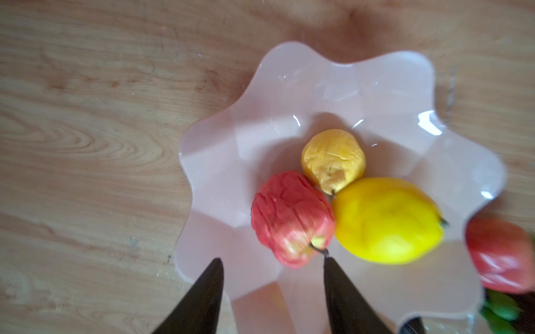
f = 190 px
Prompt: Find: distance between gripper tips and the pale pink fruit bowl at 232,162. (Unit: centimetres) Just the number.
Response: 10.5

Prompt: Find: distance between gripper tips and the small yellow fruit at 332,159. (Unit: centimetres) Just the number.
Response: 9.5

